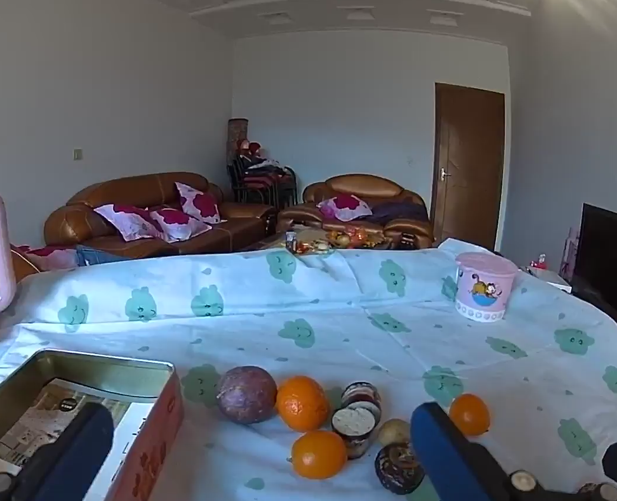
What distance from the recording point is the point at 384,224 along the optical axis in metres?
3.529

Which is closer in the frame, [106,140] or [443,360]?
[443,360]

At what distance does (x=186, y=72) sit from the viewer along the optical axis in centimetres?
354.8

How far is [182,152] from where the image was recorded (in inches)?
143.85

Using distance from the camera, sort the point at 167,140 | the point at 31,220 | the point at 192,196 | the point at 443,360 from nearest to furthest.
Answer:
the point at 443,360, the point at 31,220, the point at 192,196, the point at 167,140

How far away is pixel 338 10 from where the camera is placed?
136.50 inches

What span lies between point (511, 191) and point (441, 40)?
6.703 ft

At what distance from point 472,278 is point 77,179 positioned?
282.2cm

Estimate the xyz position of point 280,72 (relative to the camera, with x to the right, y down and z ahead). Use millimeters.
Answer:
(-292, -2369, 4350)

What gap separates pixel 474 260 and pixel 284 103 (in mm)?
4384

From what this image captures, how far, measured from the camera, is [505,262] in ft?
1.712

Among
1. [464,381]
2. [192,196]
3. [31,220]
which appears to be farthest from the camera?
[192,196]

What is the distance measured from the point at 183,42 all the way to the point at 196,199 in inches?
77.40

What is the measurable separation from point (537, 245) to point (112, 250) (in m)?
3.615

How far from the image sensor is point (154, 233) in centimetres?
228.3

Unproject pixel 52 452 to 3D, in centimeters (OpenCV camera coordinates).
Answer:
(-6.0, 4.6, 5.9)

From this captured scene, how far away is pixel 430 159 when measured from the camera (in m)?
4.154

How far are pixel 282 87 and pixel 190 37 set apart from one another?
1.351 m

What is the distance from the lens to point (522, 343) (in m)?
0.436

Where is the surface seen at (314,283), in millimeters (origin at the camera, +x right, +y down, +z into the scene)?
(10, 48, 525)

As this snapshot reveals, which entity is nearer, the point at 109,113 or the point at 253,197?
the point at 109,113

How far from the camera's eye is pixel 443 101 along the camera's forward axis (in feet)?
13.018

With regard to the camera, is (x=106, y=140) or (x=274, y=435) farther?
(x=106, y=140)
